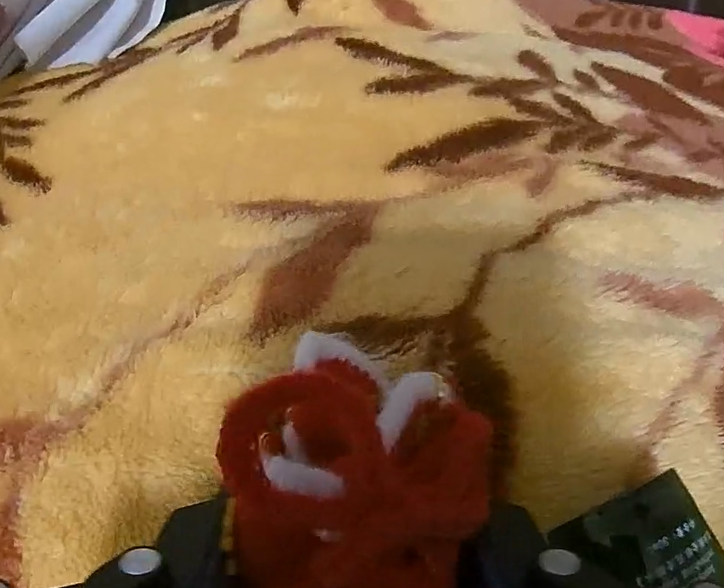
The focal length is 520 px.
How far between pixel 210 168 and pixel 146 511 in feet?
0.485

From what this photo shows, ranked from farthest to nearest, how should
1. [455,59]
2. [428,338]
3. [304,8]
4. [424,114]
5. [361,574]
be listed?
[304,8]
[455,59]
[424,114]
[428,338]
[361,574]

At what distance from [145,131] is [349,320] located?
167 millimetres

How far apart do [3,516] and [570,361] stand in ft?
0.522

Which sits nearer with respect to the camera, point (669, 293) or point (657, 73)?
point (669, 293)

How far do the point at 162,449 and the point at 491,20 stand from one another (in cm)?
31.7

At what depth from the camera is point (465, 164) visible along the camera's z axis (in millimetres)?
206

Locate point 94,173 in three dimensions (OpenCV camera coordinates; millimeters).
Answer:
(-125, -59, 219)

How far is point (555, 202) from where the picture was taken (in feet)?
0.614

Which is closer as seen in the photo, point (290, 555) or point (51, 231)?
point (290, 555)

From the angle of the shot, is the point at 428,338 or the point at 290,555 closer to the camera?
the point at 290,555

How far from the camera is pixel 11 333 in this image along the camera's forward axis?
0.480ft

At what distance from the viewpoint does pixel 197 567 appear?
73 millimetres

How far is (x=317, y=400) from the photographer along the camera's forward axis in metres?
0.090

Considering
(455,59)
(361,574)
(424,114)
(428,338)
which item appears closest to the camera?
(361,574)

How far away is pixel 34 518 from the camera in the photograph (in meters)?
0.103

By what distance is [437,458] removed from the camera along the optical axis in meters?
0.085

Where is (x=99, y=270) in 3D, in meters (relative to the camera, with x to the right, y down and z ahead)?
(-0.092, -0.010, 0.168)

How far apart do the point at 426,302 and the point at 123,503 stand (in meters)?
0.098

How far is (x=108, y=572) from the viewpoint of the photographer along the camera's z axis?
70 millimetres

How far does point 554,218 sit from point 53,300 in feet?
0.589

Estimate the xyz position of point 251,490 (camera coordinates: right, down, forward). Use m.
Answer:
(-0.019, 0.033, 0.082)

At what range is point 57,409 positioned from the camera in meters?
0.125
